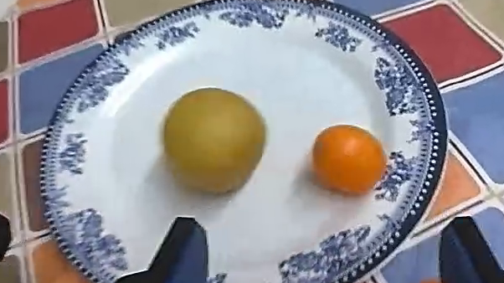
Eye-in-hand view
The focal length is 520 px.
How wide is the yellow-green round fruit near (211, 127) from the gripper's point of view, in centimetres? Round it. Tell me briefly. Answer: roughly 5 centimeters
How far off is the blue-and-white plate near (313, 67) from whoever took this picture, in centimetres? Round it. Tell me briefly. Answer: 31 centimeters from the camera.
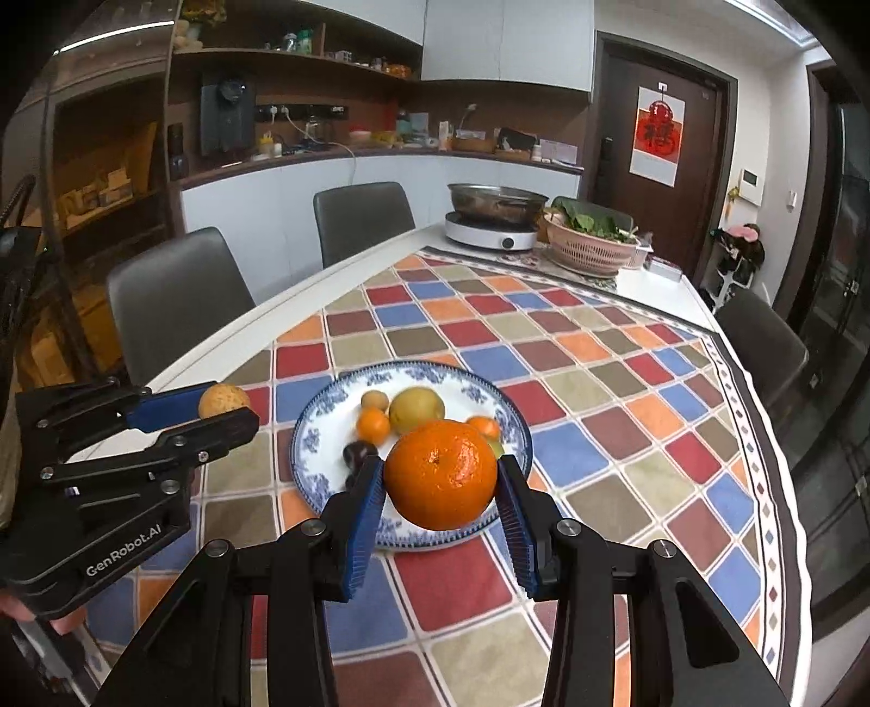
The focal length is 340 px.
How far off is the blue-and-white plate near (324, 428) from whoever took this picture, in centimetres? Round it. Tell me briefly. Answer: 31 centimeters from the camera.
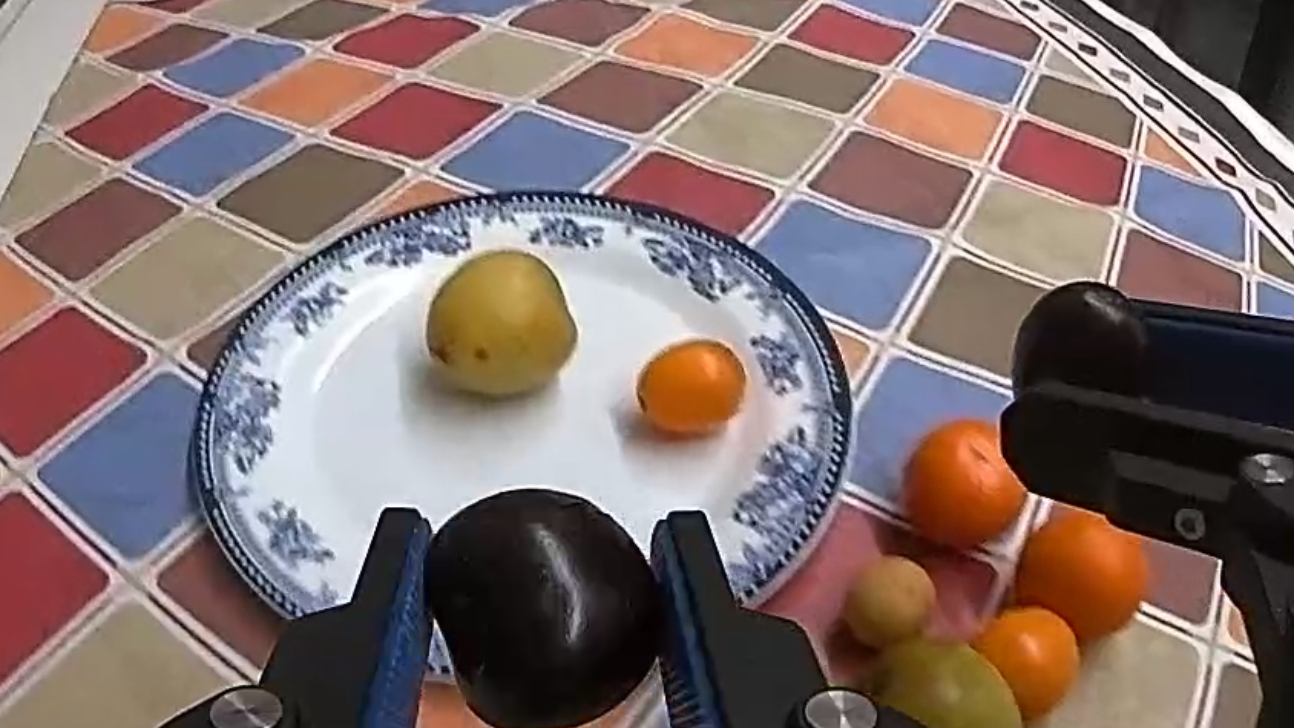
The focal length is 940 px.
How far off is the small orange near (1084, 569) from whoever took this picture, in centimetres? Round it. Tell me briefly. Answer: 22 centimeters from the camera.
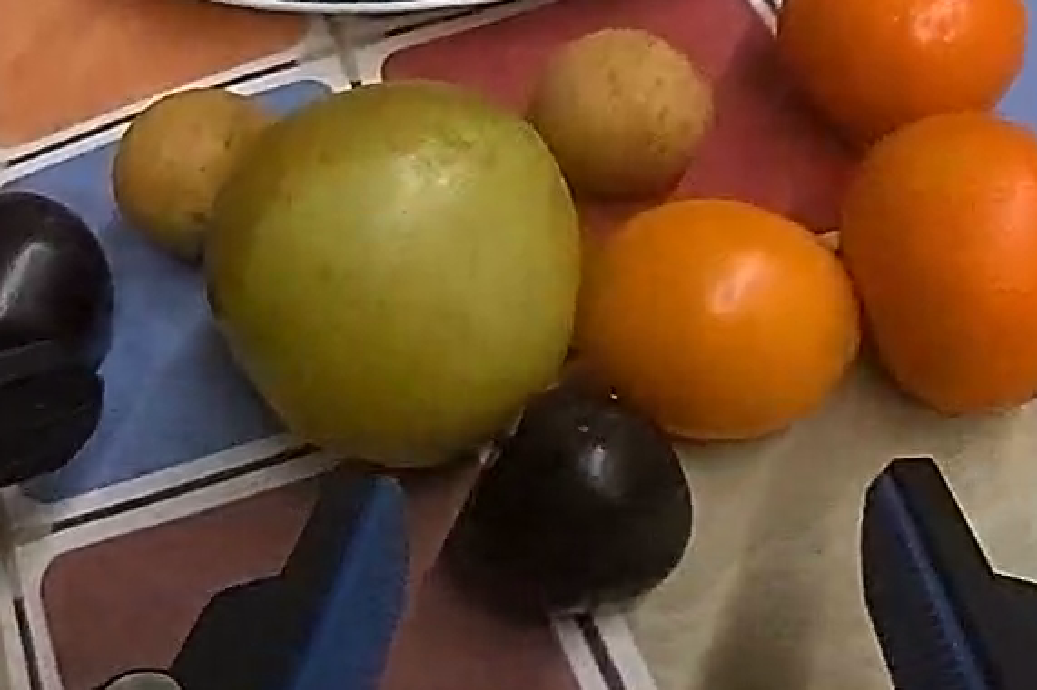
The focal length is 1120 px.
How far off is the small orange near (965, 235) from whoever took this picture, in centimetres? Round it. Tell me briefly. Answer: 14 centimeters from the camera.
